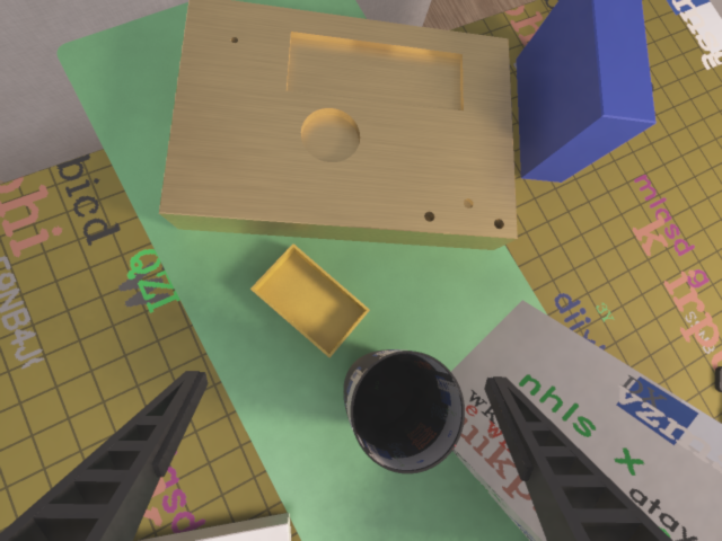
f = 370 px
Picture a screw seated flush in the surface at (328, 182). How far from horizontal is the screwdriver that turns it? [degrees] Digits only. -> 90
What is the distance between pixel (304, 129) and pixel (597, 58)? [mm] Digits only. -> 172
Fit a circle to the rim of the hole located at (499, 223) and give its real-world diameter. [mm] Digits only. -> 7
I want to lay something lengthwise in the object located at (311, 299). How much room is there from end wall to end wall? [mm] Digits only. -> 60
